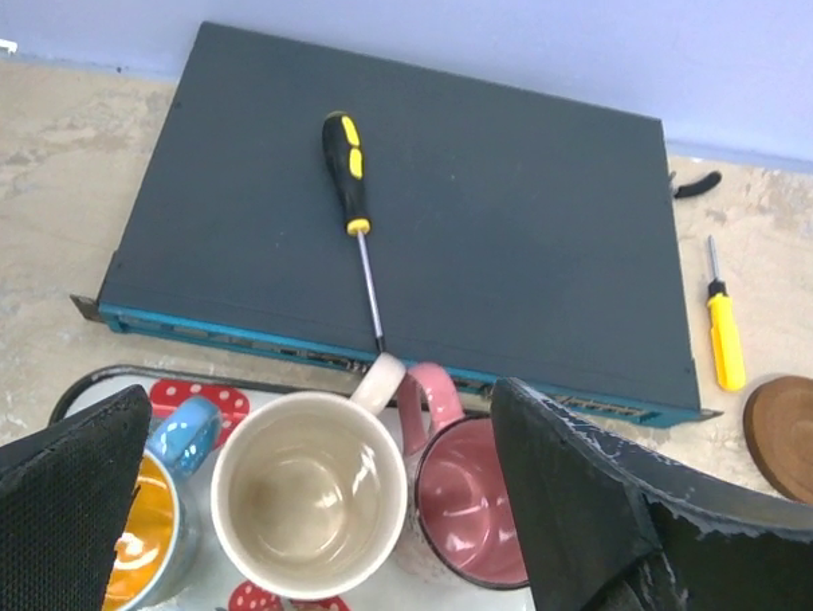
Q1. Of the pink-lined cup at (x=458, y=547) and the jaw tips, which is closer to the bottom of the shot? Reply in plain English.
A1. The pink-lined cup at (x=458, y=547) is nearer the bottom of the shot than the jaw tips.

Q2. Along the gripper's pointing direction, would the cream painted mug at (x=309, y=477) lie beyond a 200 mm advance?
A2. No.

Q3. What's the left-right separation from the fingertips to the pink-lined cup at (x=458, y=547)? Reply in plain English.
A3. Close to 61 mm to the right.

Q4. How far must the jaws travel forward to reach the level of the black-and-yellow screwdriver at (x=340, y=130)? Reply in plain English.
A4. 318 mm more.

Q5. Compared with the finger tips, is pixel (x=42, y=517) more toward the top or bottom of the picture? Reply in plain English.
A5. Pixel (x=42, y=517) is closer to the bottom edge than the finger tips.

